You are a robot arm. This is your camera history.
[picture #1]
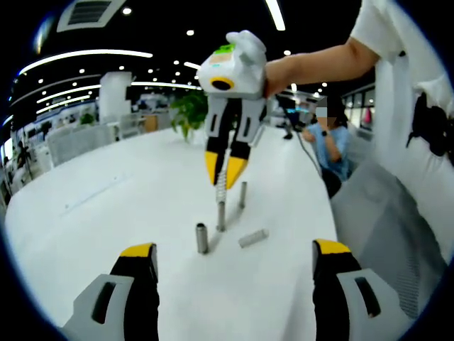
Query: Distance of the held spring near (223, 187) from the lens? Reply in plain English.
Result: Measured from the camera, the held spring near (223, 187) is 215 mm away.
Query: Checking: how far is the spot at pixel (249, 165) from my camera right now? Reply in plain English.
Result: Seen from the camera, the spot at pixel (249, 165) lies at a depth of 543 mm.
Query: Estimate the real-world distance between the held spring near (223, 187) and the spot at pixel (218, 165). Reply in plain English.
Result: The held spring near (223, 187) and the spot at pixel (218, 165) are 33 mm apart.
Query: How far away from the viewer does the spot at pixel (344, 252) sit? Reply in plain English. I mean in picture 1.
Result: The spot at pixel (344, 252) appears at a camera distance of 68 mm.
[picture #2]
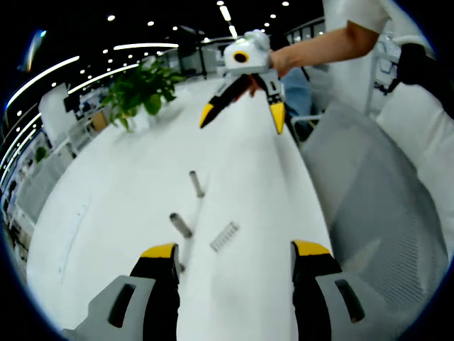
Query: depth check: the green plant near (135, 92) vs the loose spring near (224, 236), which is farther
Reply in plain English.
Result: Ranking the green plant near (135, 92) and the loose spring near (224, 236) by depth, the farther comes out as the green plant.
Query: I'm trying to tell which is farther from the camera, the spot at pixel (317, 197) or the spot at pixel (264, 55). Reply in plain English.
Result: For the spot at pixel (317, 197) versus the spot at pixel (264, 55), the deeper object is the spot at pixel (317, 197).
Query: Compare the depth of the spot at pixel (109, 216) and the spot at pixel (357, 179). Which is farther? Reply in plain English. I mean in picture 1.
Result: Between the spot at pixel (109, 216) and the spot at pixel (357, 179), the object deeper in the scene is the spot at pixel (357, 179).
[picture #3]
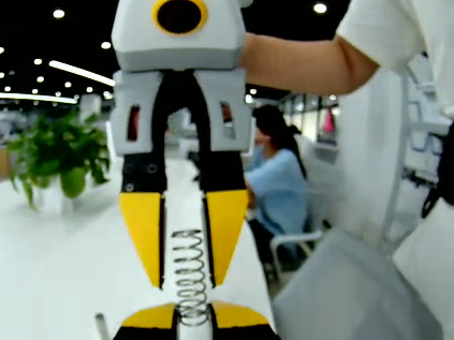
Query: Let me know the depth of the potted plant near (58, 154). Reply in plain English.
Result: The range from the camera to the potted plant near (58, 154) is 470 mm.
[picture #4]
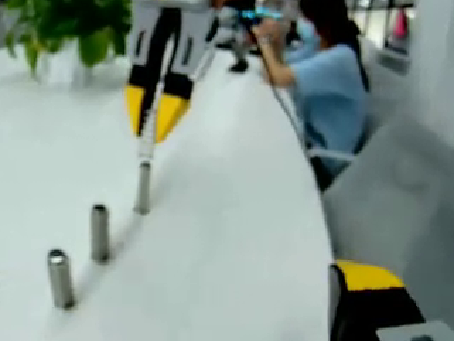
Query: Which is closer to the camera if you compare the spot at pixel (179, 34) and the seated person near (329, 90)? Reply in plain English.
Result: From the camera's viewpoint, the closer of the spot at pixel (179, 34) and the seated person near (329, 90) is the spot at pixel (179, 34).
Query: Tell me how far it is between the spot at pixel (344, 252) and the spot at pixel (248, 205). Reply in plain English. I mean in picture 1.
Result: Between the spot at pixel (344, 252) and the spot at pixel (248, 205), the distance is 260 mm.
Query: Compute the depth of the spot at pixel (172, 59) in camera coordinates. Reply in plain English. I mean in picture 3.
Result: Seen from the camera, the spot at pixel (172, 59) lies at a depth of 124 mm.
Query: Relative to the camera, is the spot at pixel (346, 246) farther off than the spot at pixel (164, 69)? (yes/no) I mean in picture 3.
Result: Yes
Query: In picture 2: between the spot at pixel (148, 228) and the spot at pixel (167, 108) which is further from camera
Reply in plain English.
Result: Of the spot at pixel (148, 228) and the spot at pixel (167, 108), the camera is farther from the spot at pixel (167, 108).
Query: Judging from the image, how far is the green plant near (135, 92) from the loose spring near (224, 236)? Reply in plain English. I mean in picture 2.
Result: The Euclidean distance from the green plant near (135, 92) to the loose spring near (224, 236) measures 579 mm.
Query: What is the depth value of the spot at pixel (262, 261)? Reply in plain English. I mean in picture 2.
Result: The spot at pixel (262, 261) lies at roughly 178 mm from the camera.
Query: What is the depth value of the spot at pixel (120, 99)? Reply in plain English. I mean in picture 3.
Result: Seen from the camera, the spot at pixel (120, 99) lies at a depth of 121 mm.
